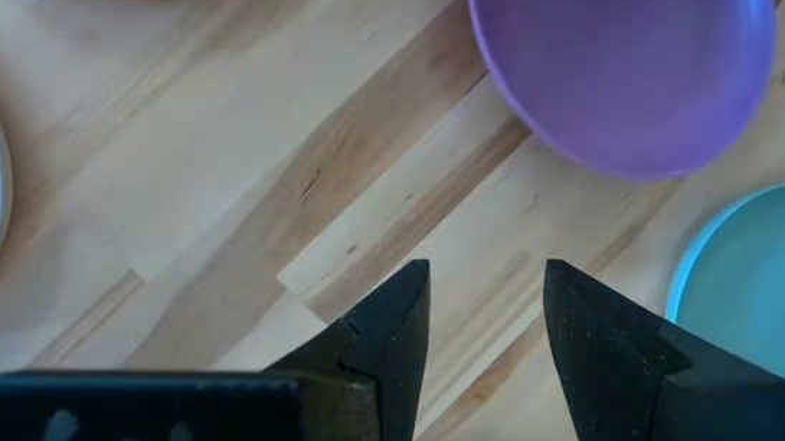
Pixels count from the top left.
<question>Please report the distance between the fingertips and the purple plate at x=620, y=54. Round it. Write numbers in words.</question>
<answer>twenty-three centimetres</answer>
